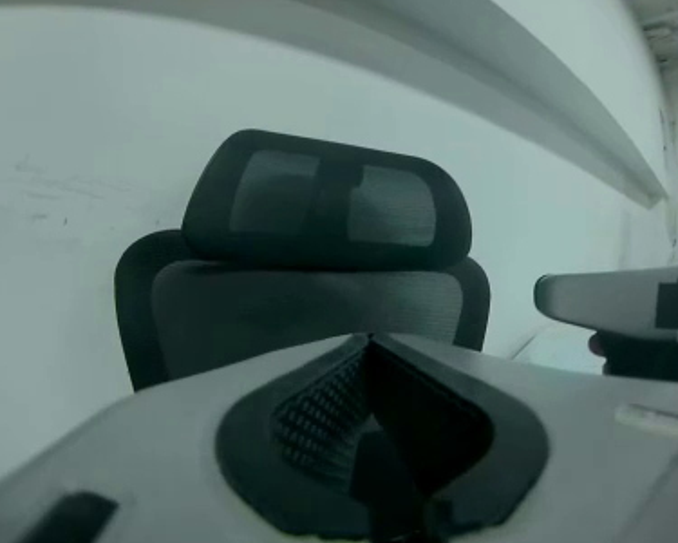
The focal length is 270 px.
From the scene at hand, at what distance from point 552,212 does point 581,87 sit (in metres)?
0.402

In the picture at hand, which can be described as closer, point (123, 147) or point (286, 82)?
point (123, 147)

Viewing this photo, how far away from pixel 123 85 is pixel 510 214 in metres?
0.860

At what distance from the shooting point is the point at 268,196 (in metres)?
0.322

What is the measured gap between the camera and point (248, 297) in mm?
351

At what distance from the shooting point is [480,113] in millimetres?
533

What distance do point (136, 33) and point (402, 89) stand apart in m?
0.483

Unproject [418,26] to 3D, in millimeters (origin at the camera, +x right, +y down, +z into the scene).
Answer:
(168, -518, 418)

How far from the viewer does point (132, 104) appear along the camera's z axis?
295mm

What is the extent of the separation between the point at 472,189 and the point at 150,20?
0.706 m

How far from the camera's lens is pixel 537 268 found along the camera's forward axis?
729 millimetres

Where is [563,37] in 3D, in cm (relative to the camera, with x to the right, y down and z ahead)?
(57.7, -56.4, 39.4)

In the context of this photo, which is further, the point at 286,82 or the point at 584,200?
the point at 584,200

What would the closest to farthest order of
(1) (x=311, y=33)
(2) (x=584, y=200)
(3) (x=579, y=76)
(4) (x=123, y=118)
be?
1. (4) (x=123, y=118)
2. (1) (x=311, y=33)
3. (3) (x=579, y=76)
4. (2) (x=584, y=200)

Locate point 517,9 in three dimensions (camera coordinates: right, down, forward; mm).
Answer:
(368, -514, 323)

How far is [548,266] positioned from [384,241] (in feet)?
2.367

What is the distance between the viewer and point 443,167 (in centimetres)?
51.6

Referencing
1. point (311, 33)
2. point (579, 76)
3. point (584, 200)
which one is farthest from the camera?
point (584, 200)

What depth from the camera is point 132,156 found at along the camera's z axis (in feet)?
1.033

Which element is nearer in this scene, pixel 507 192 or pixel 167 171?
pixel 167 171

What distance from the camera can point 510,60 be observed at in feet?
1.536

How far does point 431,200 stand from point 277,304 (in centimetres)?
25.6

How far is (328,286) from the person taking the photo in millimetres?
380
